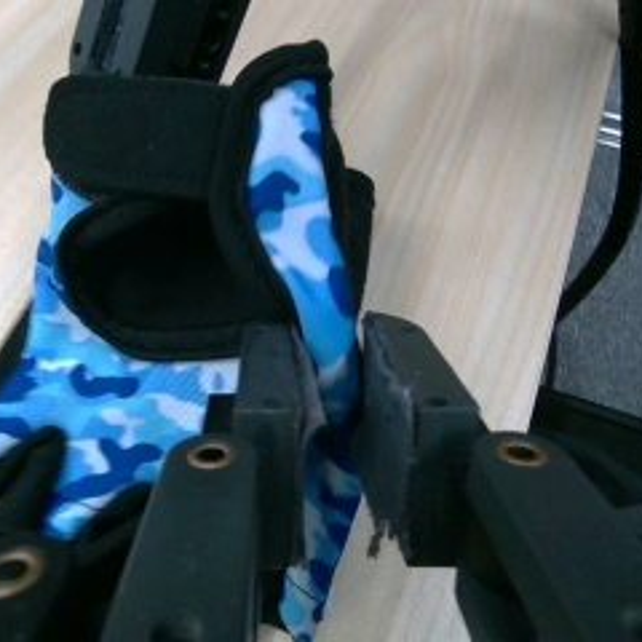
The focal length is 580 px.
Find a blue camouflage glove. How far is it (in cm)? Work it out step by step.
Pixel: (234, 167)
Endpoints: (143, 480), (289, 46)
Apparent span = sqrt((289 - 143)^2 + (480 - 46)^2) = 458 px
Physical span: about 7.6 cm
Distance = focal length * physical span / apparent span = 580 * 7.6 / 458 = 9.6 cm
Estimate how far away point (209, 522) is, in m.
0.06
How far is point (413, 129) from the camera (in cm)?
18.9
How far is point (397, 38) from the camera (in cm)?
21.1
